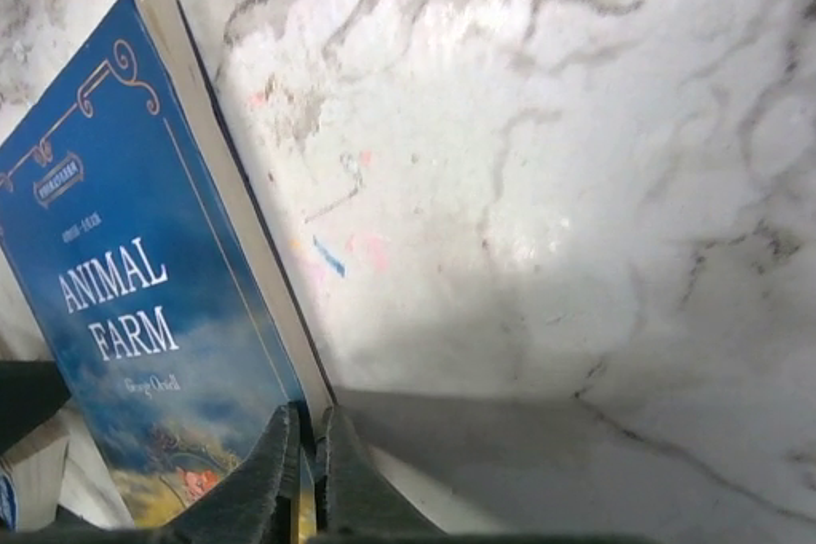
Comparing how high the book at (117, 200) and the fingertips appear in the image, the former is higher.
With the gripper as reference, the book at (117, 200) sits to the left.
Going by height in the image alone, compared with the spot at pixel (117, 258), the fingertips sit lower.
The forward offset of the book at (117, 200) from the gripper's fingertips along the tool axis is 5 cm.
